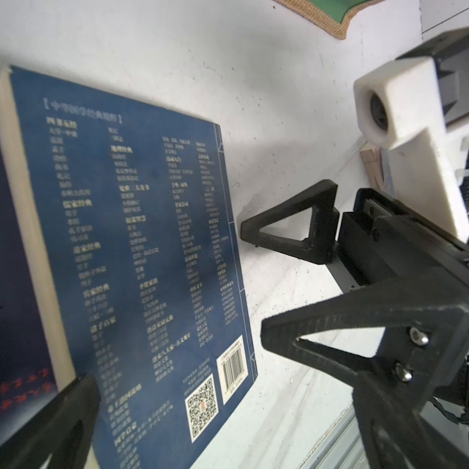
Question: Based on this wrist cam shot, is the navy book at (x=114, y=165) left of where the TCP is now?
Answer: yes

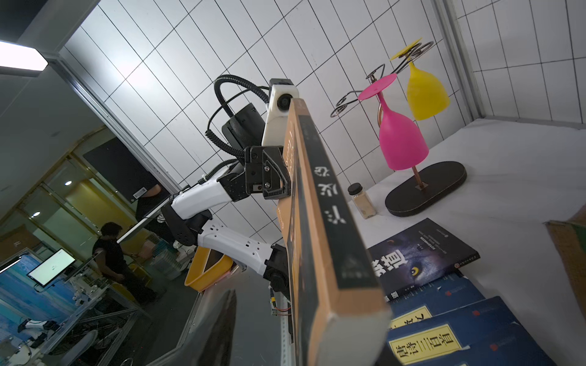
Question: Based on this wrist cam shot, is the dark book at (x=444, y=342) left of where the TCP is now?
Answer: no

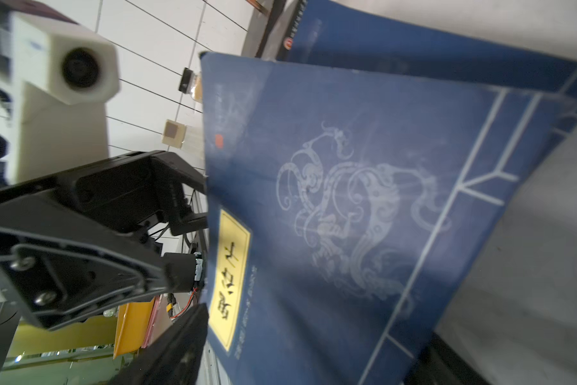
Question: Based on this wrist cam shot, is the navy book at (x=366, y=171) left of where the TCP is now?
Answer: no

